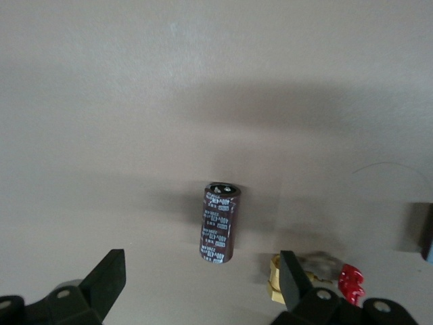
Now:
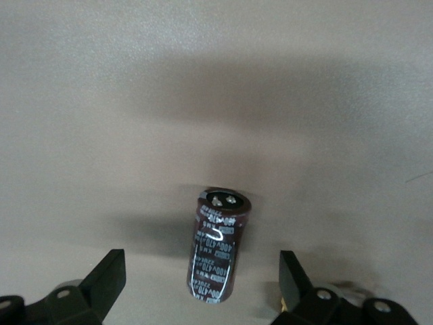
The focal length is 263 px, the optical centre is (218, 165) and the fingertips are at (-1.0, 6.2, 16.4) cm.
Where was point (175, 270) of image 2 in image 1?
[189, 237]
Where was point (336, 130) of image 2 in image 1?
[310, 134]
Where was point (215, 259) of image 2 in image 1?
[218, 230]
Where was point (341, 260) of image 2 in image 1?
[313, 234]
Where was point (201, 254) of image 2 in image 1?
[208, 226]
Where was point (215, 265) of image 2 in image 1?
[218, 234]
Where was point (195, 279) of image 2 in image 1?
[204, 245]
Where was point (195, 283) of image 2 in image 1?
[204, 248]
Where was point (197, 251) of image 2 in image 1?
[205, 224]
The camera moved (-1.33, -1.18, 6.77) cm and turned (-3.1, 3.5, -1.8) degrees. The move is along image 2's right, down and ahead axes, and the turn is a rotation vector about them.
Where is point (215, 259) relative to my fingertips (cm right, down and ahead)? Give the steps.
Same point in image 1: (218, 230)
Lens distortion: small
Without the rotation = (218, 230) rotated by (3.1, -3.5, 1.8) degrees = (200, 215)
Parallax in y = 215 - 259 = -44 px
Pixels from centre = 215 - 165 = 50 px
Depth = (focal length * move down - pixels from centre * move ahead) / parallax = (263 * (-1.18) - 50 * 6.77) / (-44) = (-310.34 - 338.5) / (-44) = -648.84 / (-44) = 14.7 cm
Right of the camera = (x - centre x) * depth / focal length = (215 - 218) * 14.7 / 263 = -0.2 cm
Down from the camera = (y - centre y) * depth / focal length = (259 - 165) * 14.7 / 263 = 5.3 cm
From the fingertips = (right, down, depth) - fingertips = (-0.2, 5.3, 14.7) - (-1.0, 6.2, 16.4) = (0.8, -0.9, -1.7) cm
Is that point where the fingertips would close? maybe
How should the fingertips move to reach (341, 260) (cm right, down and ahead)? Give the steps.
Same point in image 1: (313, 234)
Lens distortion: small
Without the rotation = (313, 234) rotated by (3.1, -3.5, 1.8) degrees = (292, 220)
Parallax in x = 292 - 341 = -49 px
Pixels from centre = 292 - 218 = 74 px
Depth = (focal length * move right - pixels from centre * move ahead) / parallax = (263 * (-1.33) - 74 * 6.77) / (-49) = (-349.79 - 500.98) / (-49) = -850.77 / (-49) = 17.4 cm
Right of the camera = (x - centre x) * depth / focal length = (341 - 218) * 17.4 / 263 = 8.1 cm
Down from the camera = (y - centre y) * depth / focal length = (260 - 165) * 17.4 / 263 = 6.3 cm
From the fingertips = (right, down, depth) - fingertips = (8.1, 6.3, 17.4) - (-1.0, 6.2, 16.4) = (9.1, 0.1, 1.0) cm
Is that point where the fingertips would close? no
